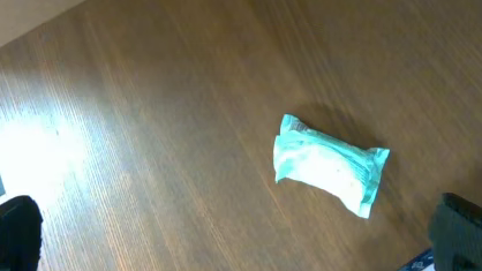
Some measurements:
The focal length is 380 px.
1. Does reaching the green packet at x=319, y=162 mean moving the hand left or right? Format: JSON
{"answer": "right"}
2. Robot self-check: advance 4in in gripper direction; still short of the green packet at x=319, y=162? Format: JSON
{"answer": true}
